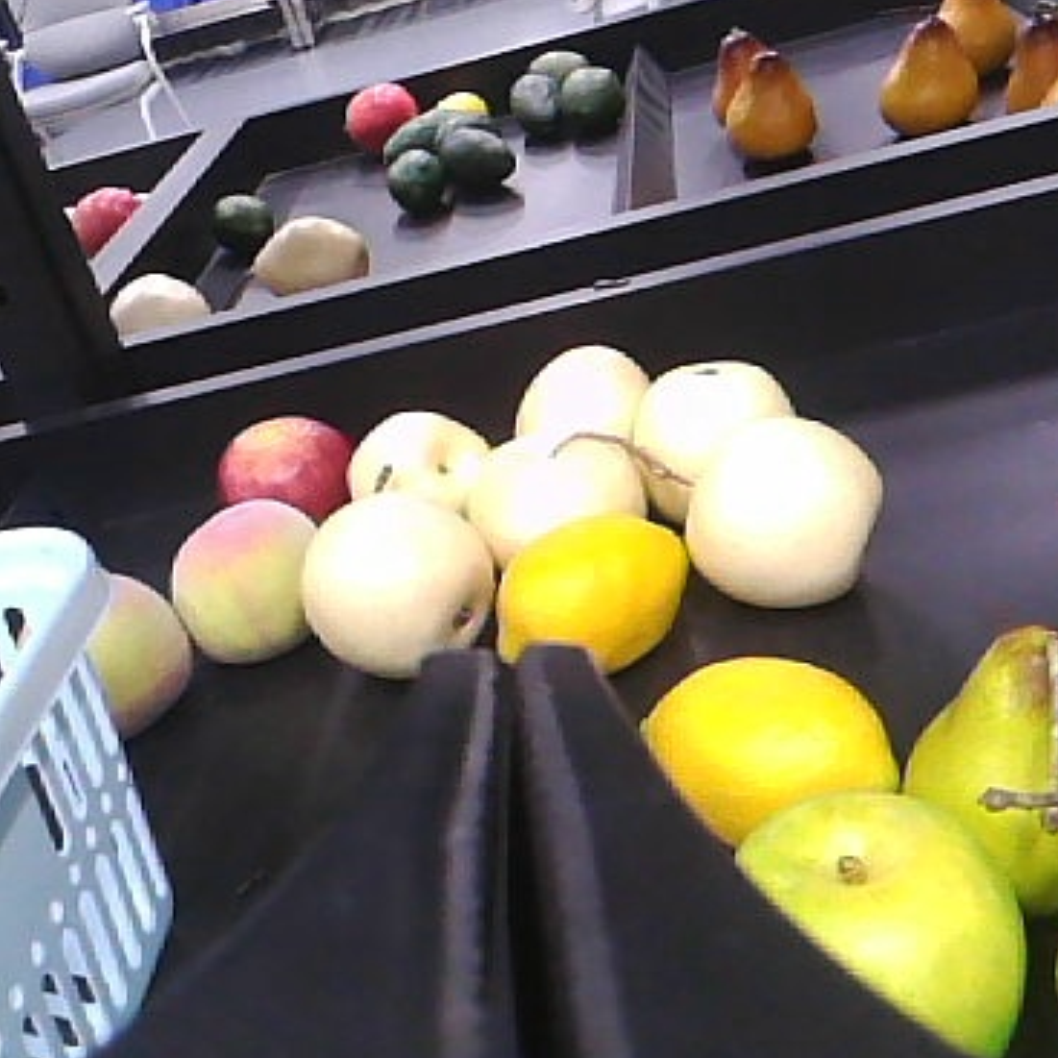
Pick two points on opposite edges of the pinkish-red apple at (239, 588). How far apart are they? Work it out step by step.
Physical size ≈ 8.2 cm
Endpoints: (234, 662), (247, 498)
Size in pixels = √((247 - 234)² + (662 - 498)²) = 165 px
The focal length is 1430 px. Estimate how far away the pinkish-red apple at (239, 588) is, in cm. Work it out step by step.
Distance from the camera = focal length × physical size / size in pixels = 1430 × 8.2 / 165 = 71.1 cm
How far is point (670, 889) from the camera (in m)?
0.08
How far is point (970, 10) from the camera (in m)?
1.21
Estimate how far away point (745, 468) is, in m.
0.60
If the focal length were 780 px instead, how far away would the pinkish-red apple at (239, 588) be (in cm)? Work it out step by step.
Distance from the camera = focal length × physical size / size in pixels = 780 × 8.2 / 165 = 38.8 cm
